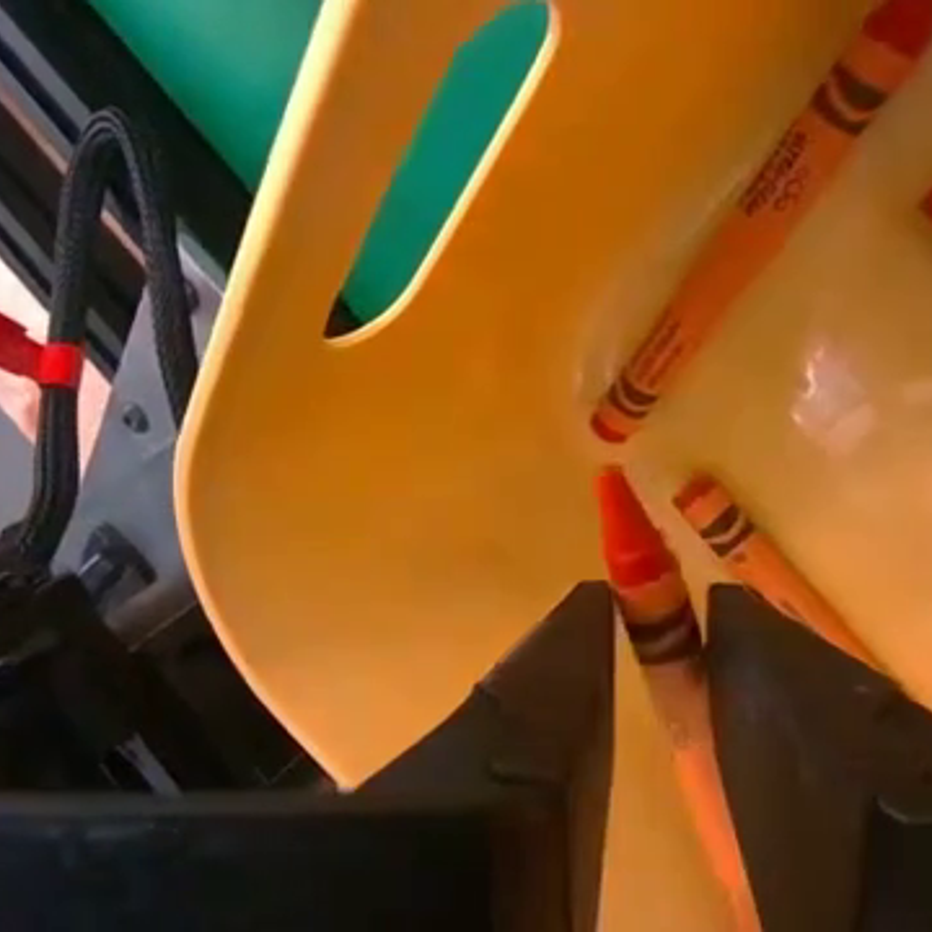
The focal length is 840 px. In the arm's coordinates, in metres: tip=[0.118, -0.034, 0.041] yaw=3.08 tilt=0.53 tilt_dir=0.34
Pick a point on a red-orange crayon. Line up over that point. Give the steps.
Red-orange crayon: pixel (645, 591)
Spot straight below the gripper: (782, 447)
Offset right in the image ≈ -0.001 m
Offset up in the image ≈ 0.009 m, ignoring height (the point only appears below the landing spot because of the viewpoint)
Image right, in the arm's axes = (cos(yaw), sin(yaw)) = (cos(3.08), sin(3.08)) = (-0.998, 0.062)
Image up, in the arm's axes = (-sin(yaw), cos(yaw)) = (-0.062, -0.998)
Move = offset right × image right + offset up × image up = -0.001 × (-0.998, 0.062) + 0.009 × (-0.062, -0.998) = (0.000, -0.009) m
Target = tip + move = (0.118, -0.034) + (0.000, -0.009) = (0.118, -0.043) m
Distance to move = √(0.000² + (-0.009)²) = 0.009 m
Lined up before the move (within 0.02 m)? 0.009 < 0.02, so yes
